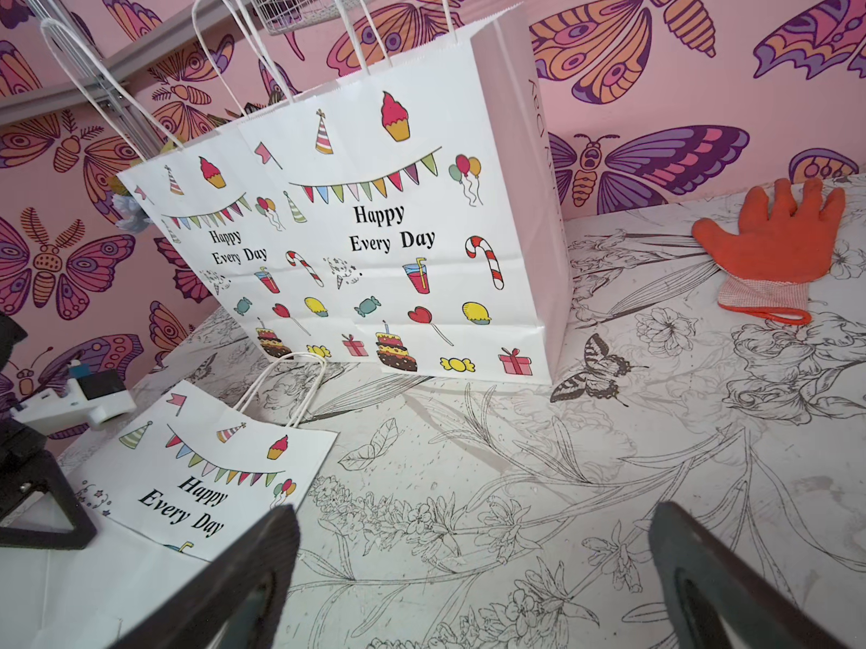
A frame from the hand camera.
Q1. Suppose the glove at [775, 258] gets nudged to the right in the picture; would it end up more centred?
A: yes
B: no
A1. B: no

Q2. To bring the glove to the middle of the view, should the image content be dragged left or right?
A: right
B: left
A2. B: left

